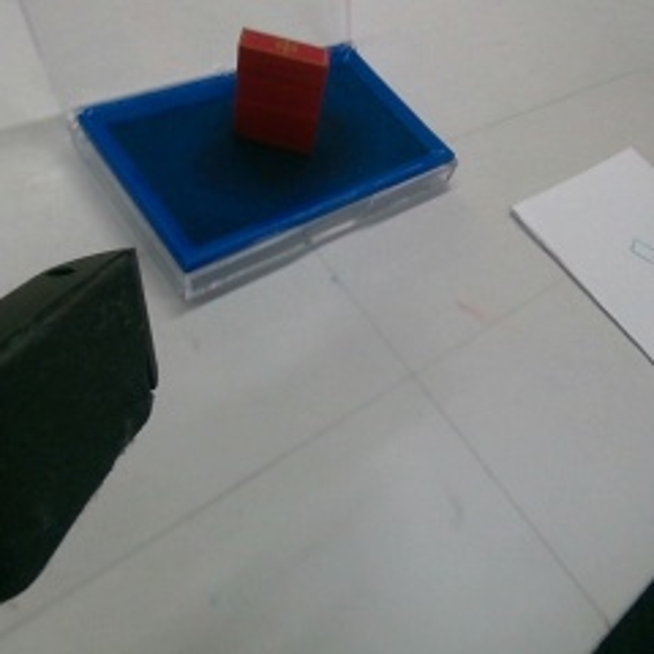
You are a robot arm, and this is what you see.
Prompt: Verify: width of the red block at (x=284, y=66) > 0.06m?
Response: No

Prompt: I want to know how far the red block at (x=284, y=66) is from the camera.
Response: 0.212m

